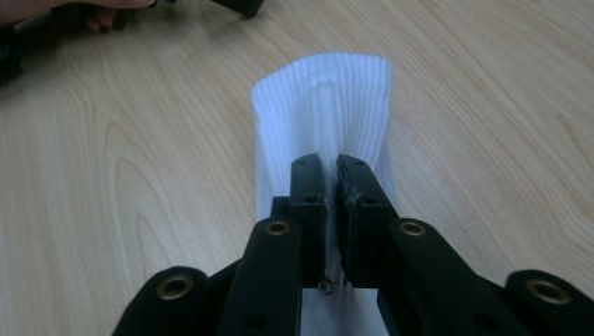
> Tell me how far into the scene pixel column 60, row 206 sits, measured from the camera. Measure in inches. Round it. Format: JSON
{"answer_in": 7}
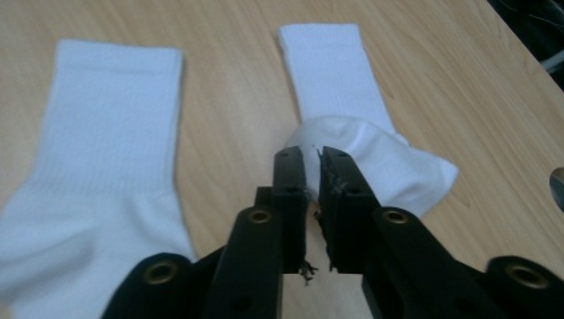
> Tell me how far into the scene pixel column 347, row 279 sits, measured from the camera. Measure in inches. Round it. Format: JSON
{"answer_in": 7}
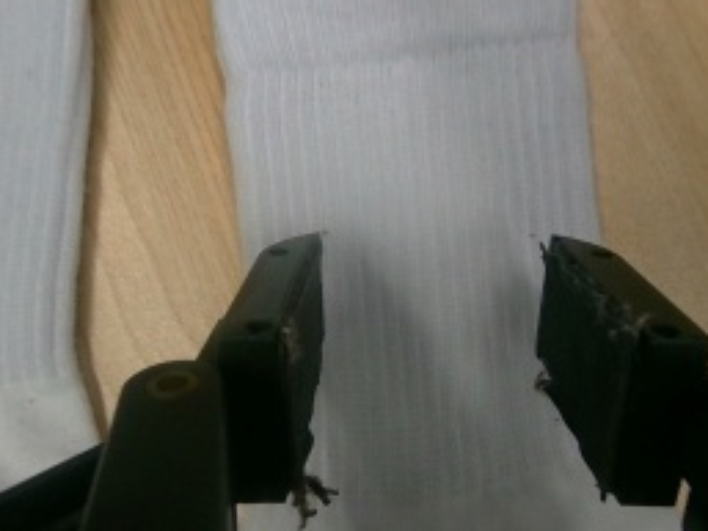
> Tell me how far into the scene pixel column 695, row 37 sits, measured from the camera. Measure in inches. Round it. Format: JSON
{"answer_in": 5}
